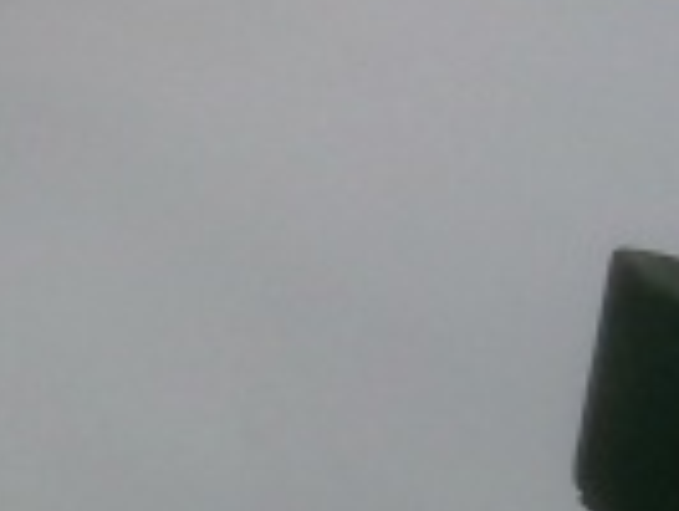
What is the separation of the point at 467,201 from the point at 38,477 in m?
0.161

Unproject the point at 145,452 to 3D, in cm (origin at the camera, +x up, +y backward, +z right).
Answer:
(-4.5, -25.2, -4.4)

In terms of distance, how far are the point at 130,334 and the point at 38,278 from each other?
0.112 feet

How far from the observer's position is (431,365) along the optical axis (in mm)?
288

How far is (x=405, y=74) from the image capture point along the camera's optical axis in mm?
405

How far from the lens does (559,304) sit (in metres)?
0.314

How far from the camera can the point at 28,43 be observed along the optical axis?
39.8cm

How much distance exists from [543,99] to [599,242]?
7.9 cm

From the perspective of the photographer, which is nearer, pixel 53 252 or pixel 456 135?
pixel 53 252

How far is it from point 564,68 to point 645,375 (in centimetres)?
33.1

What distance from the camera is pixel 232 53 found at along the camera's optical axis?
40.5 cm

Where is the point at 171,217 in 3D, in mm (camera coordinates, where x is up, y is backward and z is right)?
(11, -323, -49)

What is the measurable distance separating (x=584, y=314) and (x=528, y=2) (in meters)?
0.189

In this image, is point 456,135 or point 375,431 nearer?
point 375,431

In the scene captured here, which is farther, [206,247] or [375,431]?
[206,247]

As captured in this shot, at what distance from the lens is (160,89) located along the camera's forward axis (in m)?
0.381

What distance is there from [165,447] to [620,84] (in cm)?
23.2

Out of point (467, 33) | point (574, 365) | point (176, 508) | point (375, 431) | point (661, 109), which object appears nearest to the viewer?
point (176, 508)

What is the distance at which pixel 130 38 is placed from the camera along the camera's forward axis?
40.8cm

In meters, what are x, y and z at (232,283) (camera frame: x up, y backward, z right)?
(-0.008, -0.303, -0.030)

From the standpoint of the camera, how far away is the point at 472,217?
1.117ft

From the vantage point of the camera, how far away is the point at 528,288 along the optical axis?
31.8 centimetres

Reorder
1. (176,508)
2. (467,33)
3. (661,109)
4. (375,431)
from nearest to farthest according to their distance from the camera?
(176,508)
(375,431)
(661,109)
(467,33)
